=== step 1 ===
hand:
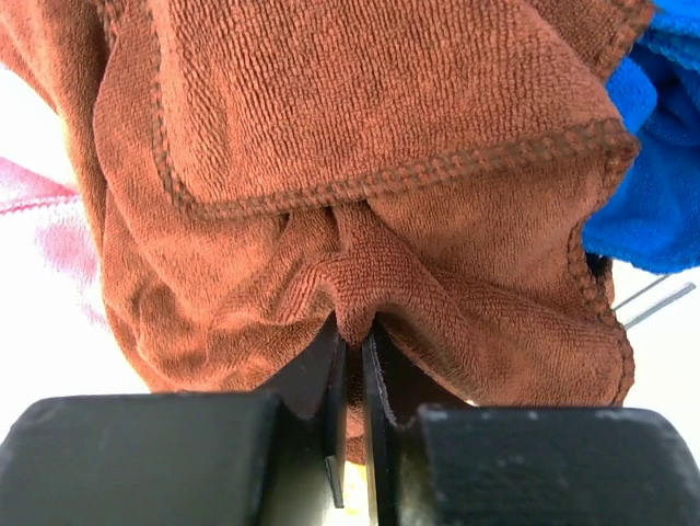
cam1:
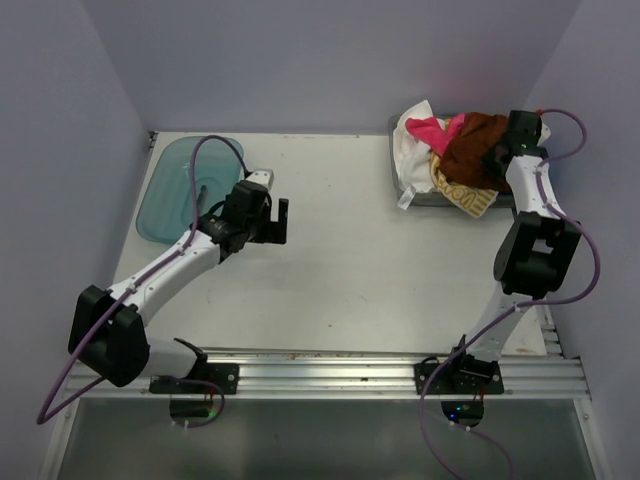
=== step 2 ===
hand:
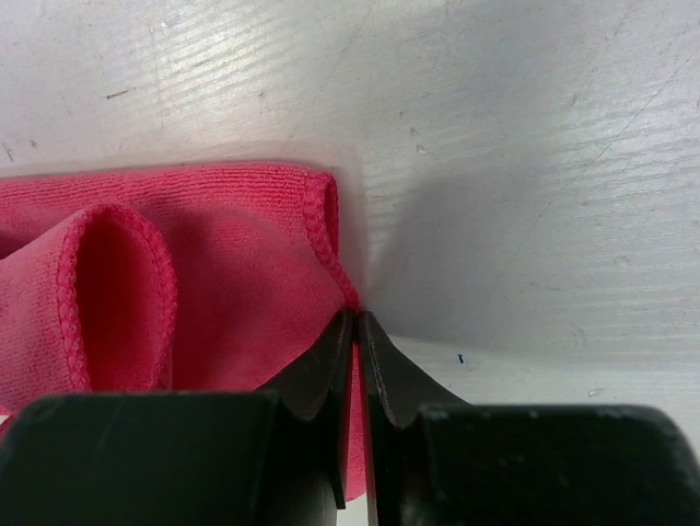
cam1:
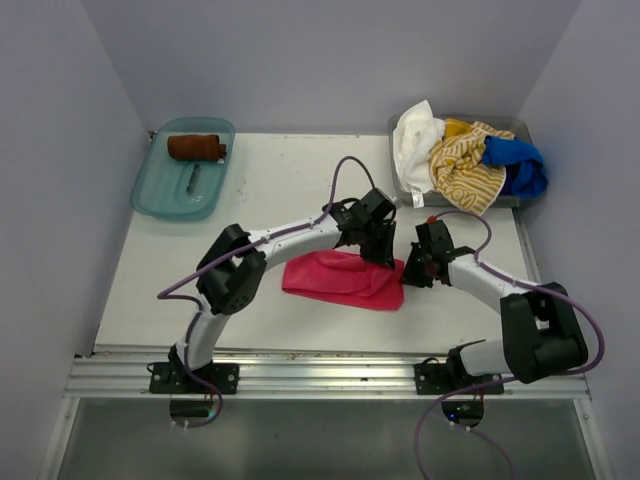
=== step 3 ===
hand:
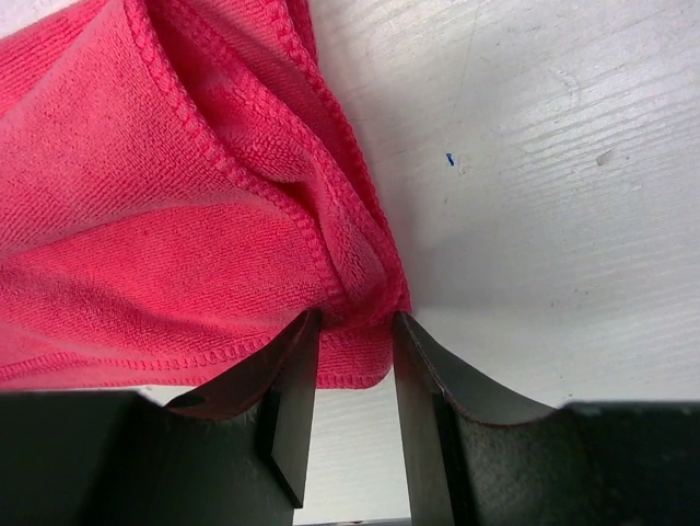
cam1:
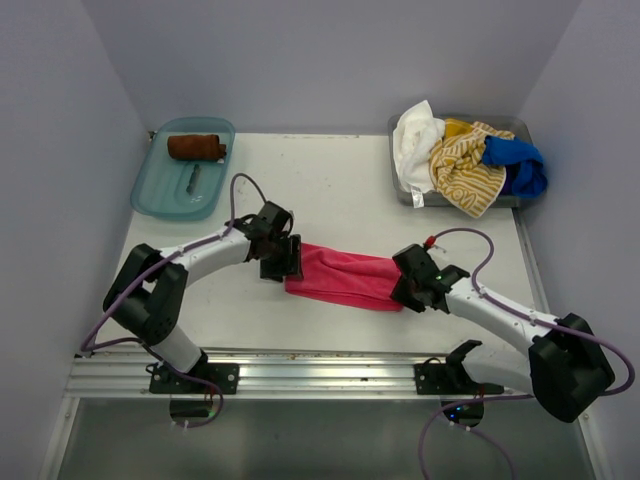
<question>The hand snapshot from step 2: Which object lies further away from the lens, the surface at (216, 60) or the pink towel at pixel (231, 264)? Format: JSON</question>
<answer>{"estimate": "pink towel at pixel (231, 264)"}</answer>
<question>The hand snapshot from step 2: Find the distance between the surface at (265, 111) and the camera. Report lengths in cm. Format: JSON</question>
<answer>{"estimate_cm": 12.4}</answer>
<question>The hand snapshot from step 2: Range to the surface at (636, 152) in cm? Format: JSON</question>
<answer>{"estimate_cm": 10.1}</answer>
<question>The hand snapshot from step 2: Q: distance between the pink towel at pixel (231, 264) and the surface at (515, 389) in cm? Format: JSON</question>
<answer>{"estimate_cm": 10.4}</answer>
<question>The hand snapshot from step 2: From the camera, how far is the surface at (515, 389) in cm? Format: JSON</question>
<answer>{"estimate_cm": 14.5}</answer>
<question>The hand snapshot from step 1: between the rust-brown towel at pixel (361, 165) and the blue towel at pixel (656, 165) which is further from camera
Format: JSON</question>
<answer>{"estimate": "blue towel"}</answer>
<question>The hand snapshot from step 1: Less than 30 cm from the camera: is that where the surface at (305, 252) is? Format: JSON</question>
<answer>{"estimate": true}</answer>
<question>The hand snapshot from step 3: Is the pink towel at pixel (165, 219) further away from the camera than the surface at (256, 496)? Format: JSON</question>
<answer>{"estimate": true}</answer>
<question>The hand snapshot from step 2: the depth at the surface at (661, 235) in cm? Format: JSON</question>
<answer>{"estimate_cm": 10.8}</answer>
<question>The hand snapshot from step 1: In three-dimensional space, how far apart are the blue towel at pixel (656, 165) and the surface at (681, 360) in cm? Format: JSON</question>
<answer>{"estimate_cm": 14.6}</answer>
